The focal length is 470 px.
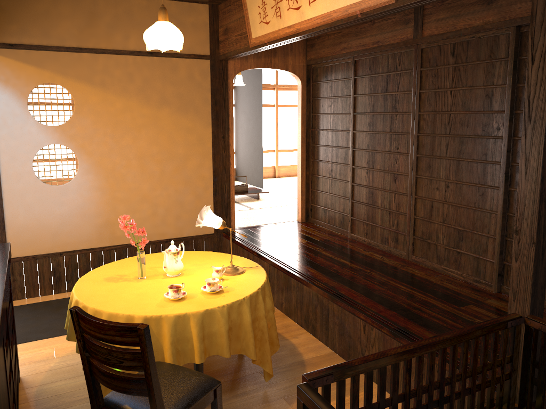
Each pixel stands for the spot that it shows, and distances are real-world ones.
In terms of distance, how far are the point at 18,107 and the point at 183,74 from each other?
5.49 feet

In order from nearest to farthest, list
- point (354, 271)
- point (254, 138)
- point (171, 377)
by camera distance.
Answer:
point (171, 377) → point (354, 271) → point (254, 138)

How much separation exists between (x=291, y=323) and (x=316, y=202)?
216cm

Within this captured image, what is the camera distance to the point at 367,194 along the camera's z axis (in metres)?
5.04

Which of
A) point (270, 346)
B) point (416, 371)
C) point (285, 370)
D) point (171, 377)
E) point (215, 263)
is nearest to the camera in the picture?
point (416, 371)

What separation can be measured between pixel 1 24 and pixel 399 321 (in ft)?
14.1

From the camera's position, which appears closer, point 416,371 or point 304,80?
point 416,371

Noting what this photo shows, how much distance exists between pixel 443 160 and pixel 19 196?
400 centimetres

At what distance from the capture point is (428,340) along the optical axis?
6.07ft

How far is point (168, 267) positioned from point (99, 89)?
2418 millimetres

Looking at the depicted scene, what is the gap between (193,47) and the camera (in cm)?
520

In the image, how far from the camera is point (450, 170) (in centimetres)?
402

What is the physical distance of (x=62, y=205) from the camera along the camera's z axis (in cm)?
481

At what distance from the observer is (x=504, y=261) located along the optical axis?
3.66 meters

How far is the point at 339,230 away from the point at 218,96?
2.10 meters

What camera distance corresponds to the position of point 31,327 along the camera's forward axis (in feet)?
13.5

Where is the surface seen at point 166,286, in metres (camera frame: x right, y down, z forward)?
(-0.71, 0.63, 3.14)

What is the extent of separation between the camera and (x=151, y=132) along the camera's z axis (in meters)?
5.12

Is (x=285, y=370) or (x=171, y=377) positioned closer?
(x=171, y=377)

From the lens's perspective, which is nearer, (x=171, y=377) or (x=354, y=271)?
(x=171, y=377)

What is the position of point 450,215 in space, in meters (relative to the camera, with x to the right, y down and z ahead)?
(1.52, 0.21, 4.05)

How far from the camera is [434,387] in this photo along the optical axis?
1.89 meters

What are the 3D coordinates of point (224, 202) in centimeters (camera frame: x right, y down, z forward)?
(-57, 13, 561)
